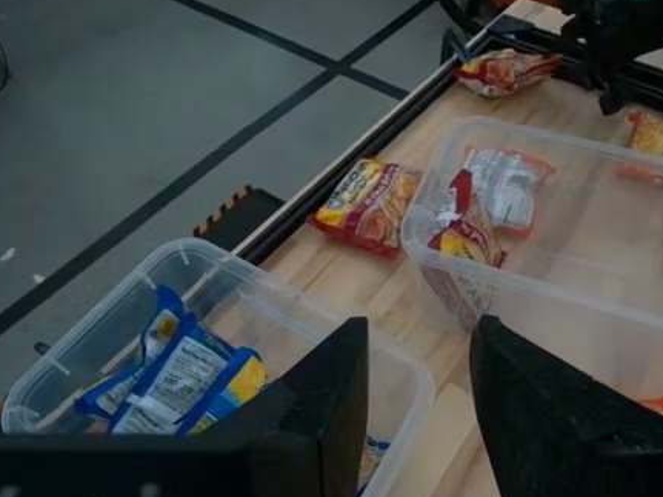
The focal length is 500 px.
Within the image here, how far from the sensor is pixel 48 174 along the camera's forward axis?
2.075 m

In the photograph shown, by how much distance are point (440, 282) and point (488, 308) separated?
0.052 metres

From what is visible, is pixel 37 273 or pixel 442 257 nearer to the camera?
pixel 442 257

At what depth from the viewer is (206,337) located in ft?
1.339

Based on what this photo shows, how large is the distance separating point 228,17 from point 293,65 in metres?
0.608

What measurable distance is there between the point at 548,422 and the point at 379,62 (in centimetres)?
252.0

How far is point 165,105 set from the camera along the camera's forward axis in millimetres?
2324

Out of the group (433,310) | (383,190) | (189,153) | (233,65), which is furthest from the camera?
(233,65)

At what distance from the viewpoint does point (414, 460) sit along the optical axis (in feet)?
1.448

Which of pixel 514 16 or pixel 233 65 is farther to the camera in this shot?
pixel 233 65

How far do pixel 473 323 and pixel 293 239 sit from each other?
24.1 centimetres

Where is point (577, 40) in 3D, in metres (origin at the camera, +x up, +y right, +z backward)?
(0.291, 0.344, -0.666)

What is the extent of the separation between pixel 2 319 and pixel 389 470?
171.8 cm

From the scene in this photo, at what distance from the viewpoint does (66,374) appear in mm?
386

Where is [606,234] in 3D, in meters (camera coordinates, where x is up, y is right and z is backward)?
(0.017, 0.336, -0.575)

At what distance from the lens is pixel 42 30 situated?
2.783m

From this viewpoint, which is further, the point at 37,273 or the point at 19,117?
the point at 19,117

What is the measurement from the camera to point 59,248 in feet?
5.997

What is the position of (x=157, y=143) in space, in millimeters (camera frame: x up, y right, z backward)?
(434, -715, -2156)

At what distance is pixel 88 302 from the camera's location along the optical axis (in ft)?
5.497

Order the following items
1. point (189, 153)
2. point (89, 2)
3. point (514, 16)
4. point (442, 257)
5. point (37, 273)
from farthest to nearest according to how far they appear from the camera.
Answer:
point (89, 2)
point (189, 153)
point (37, 273)
point (514, 16)
point (442, 257)

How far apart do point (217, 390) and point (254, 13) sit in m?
2.798

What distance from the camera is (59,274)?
175.4 cm
